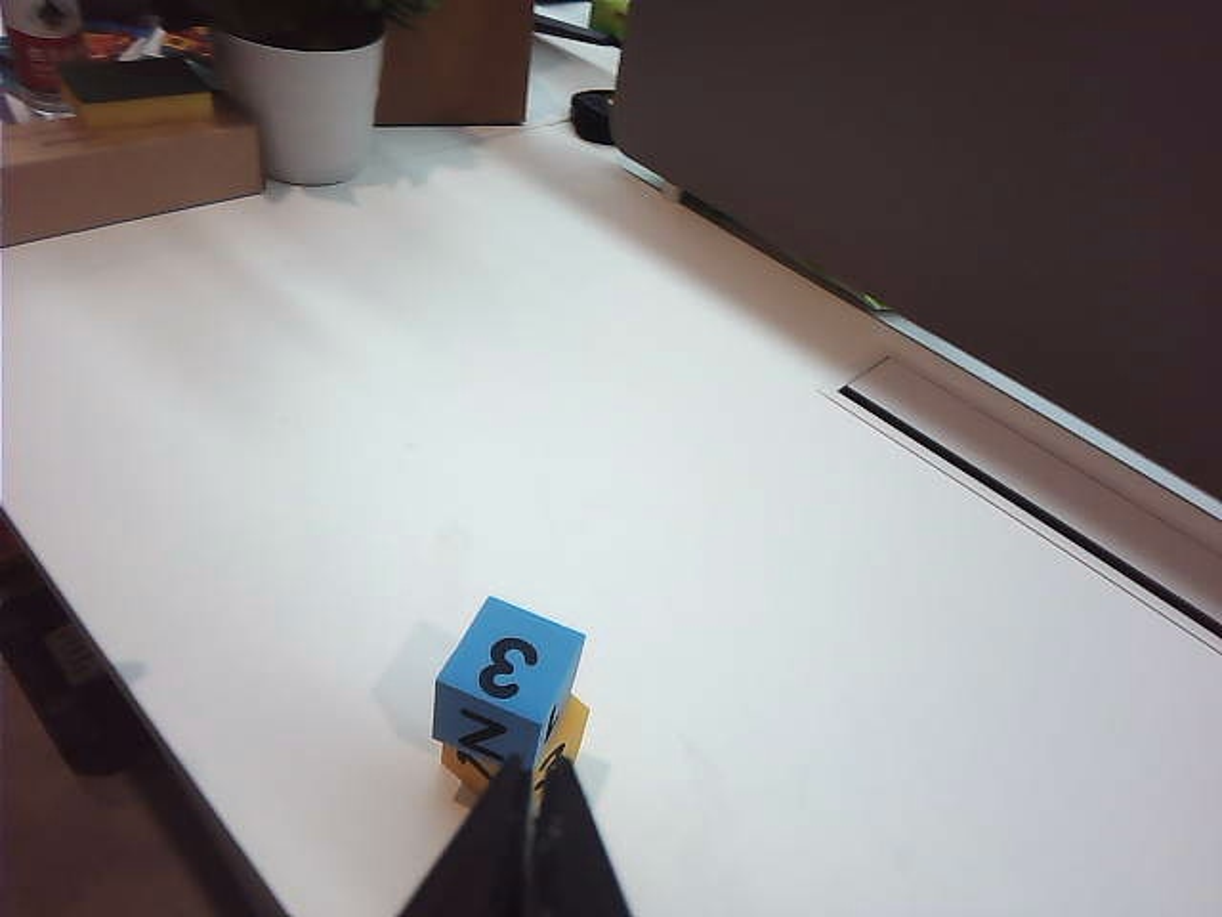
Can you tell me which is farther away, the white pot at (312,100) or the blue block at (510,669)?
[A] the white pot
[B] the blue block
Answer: [A] the white pot
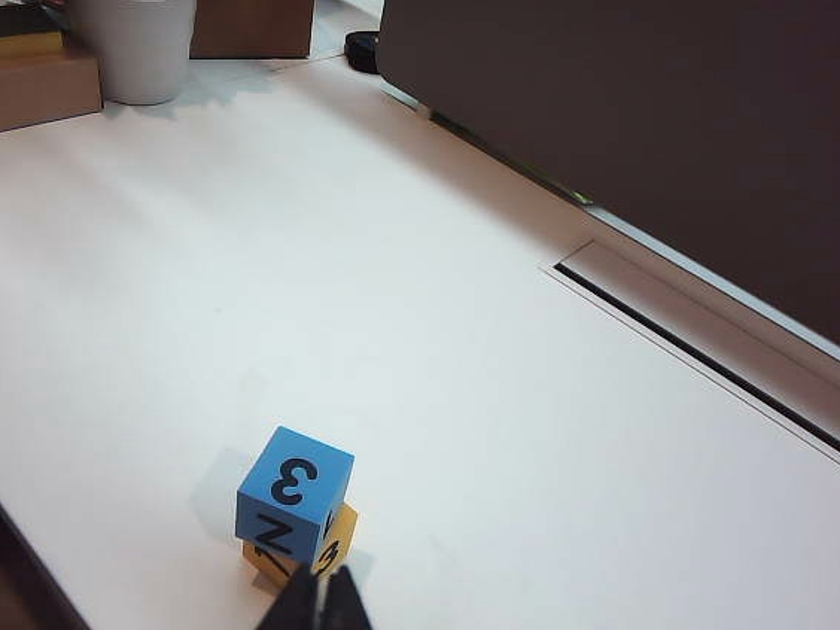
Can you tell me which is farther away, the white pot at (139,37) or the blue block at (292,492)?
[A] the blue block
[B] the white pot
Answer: [B] the white pot
